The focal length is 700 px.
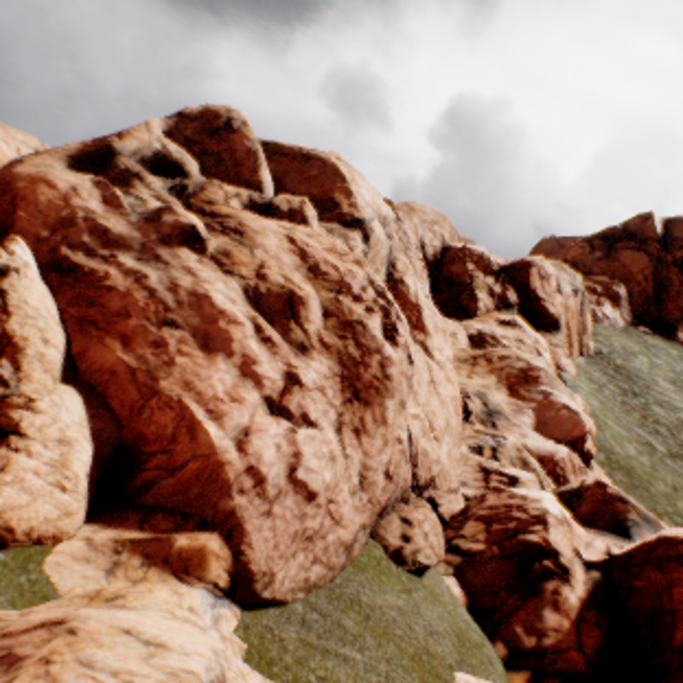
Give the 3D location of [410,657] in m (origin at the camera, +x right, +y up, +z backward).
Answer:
(1.06, -4.87, -10.23)

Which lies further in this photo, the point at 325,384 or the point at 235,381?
the point at 325,384

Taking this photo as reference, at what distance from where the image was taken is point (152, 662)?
5753 mm

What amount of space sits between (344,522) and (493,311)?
96.9 ft

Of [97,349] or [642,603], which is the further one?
[642,603]

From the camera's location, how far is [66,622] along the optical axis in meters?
6.21

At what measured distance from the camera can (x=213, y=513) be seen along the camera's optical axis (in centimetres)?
999

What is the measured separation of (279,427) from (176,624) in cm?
416

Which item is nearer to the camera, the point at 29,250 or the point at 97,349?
the point at 97,349

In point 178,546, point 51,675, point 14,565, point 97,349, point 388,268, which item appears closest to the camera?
point 51,675

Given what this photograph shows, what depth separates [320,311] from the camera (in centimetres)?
1324

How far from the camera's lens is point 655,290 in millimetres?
59455

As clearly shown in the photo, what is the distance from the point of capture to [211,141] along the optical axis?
17077 millimetres

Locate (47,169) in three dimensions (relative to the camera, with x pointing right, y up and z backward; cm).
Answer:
(-513, 293, -1309)

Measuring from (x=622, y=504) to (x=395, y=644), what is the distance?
40.5 feet

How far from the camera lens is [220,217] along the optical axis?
1444cm

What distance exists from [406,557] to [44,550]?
20.3 ft

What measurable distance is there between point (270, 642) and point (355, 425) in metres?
4.13

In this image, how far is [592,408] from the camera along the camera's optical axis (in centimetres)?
3485

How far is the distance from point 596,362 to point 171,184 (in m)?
35.9

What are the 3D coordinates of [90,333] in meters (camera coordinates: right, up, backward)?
(-3.89, 0.06, -11.33)

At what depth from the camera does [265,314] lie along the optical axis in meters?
12.6

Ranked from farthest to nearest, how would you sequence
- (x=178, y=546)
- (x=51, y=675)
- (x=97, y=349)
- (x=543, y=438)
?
(x=543, y=438)
(x=97, y=349)
(x=178, y=546)
(x=51, y=675)
